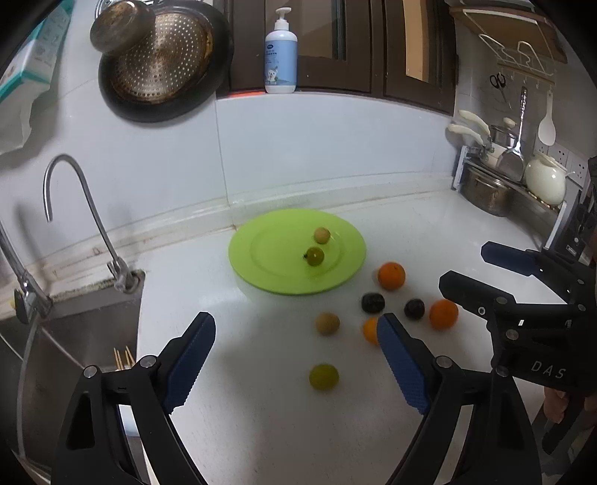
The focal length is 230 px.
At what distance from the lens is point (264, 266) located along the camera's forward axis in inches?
13.31

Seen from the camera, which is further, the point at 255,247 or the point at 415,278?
the point at 255,247

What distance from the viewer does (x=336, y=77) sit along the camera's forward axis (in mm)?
396

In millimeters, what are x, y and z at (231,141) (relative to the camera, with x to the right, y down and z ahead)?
(-112, -195, 354)

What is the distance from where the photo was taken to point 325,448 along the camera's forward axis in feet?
0.493

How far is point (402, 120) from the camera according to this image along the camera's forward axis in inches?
17.44

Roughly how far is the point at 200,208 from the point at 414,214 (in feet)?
1.545

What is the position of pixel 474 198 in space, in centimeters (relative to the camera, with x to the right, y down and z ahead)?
(56.5, -17.3, 54.5)

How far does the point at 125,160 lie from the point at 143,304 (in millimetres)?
246

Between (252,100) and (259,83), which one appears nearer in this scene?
(252,100)

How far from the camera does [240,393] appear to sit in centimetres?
19.7

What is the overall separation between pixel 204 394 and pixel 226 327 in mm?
91

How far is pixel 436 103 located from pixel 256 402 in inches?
33.64

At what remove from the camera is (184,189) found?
371 millimetres

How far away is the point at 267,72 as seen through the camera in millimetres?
316

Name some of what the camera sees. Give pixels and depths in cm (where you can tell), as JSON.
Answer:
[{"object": "lime green plate", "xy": [269, 276], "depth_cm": 31.5}, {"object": "sink", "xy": [75, 336]}, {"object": "tan fruit", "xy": [322, 235], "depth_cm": 37.4}, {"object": "green fruit", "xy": [315, 256], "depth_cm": 33.1}]

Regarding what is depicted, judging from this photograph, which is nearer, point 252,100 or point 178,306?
point 178,306

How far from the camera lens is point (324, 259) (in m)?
0.355
